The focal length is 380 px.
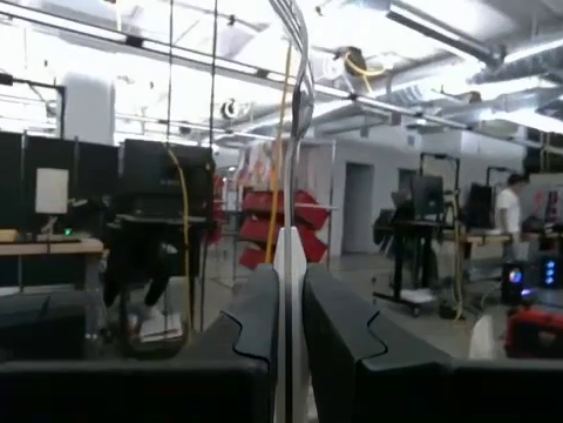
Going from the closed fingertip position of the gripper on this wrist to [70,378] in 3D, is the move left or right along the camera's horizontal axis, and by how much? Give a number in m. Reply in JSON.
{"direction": "left", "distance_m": 0.023}

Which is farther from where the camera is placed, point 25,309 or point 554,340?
point 554,340

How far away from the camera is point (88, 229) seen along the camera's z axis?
7.858 feet

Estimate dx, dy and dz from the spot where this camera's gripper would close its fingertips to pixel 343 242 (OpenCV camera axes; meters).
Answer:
(0.805, 0.394, 5.003)

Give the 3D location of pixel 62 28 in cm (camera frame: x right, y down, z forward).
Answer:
(-163.6, -136.4, 273.7)

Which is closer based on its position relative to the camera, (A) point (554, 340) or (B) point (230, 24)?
(A) point (554, 340)

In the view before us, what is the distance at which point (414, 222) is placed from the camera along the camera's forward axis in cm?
365.7

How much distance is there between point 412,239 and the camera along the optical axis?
3.972m

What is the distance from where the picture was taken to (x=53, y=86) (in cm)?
254.1

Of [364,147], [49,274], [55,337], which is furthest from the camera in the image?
[364,147]

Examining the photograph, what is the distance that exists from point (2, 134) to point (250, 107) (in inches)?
89.25

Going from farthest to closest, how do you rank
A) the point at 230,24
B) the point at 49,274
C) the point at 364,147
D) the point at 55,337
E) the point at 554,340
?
the point at 364,147 > the point at 230,24 > the point at 554,340 > the point at 49,274 > the point at 55,337

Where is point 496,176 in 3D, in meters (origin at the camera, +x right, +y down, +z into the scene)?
(2.720, -0.438, 4.957)

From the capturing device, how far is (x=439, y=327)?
3.315 m

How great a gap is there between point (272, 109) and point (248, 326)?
405.0 cm

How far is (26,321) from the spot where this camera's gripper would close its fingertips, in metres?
2.067

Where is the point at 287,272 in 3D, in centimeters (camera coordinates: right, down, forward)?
(0.1, 1.5, 9.6)

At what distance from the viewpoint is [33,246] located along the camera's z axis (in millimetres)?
1885

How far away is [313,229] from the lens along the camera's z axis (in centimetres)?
350.2

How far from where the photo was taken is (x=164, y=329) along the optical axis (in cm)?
255.7

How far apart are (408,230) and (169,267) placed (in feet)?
7.767

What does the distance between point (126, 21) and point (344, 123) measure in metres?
2.749

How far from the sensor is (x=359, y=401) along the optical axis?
6.2 centimetres

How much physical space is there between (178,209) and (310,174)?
1.572 m

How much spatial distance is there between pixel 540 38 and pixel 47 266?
4.727 metres

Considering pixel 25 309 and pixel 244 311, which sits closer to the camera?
pixel 244 311

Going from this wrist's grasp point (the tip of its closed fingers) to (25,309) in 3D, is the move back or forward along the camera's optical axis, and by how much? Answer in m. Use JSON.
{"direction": "forward", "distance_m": 1.708}
